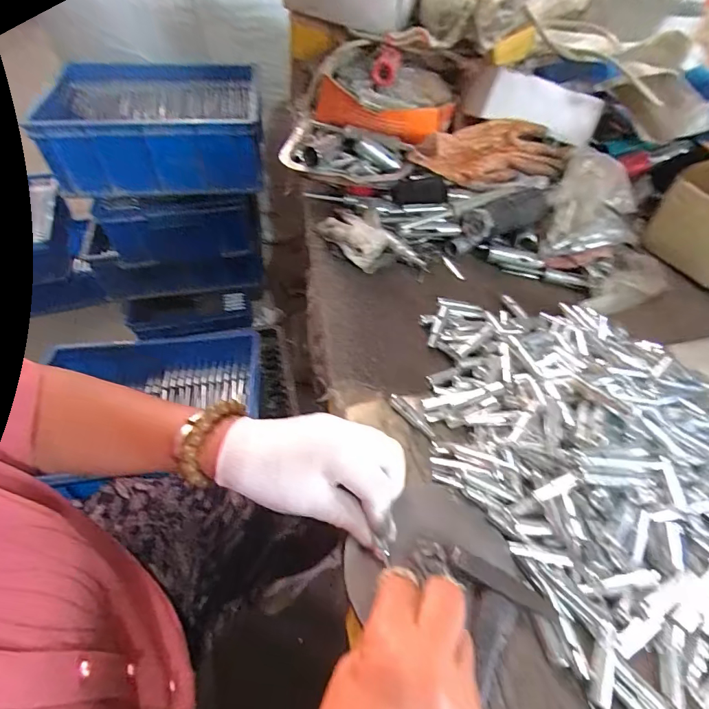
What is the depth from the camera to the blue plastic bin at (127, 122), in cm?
87.5
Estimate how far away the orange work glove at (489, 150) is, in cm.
57.5
